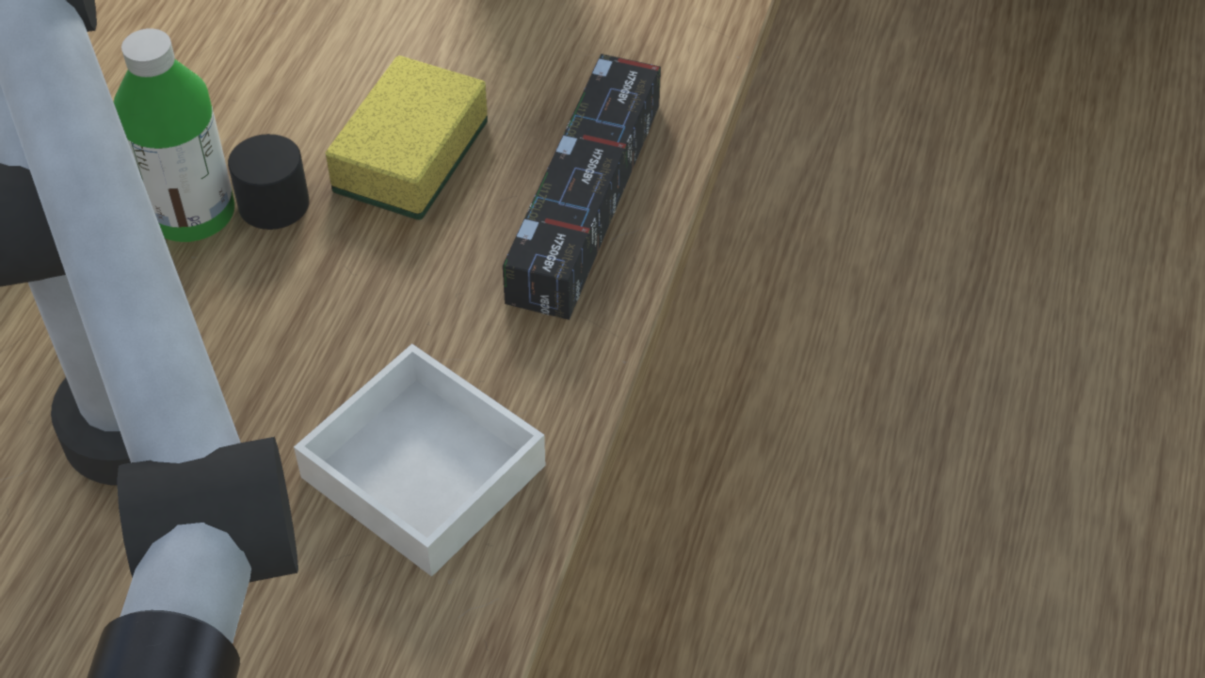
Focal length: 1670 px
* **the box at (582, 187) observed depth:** 1115 millimetres
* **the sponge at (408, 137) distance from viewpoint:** 1145 millimetres
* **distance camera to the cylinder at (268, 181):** 1111 millimetres
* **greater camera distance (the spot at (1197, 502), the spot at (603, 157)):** the spot at (1197, 502)
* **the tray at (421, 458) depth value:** 1024 millimetres
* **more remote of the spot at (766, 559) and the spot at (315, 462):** the spot at (766, 559)
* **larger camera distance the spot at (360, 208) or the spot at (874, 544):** the spot at (874, 544)
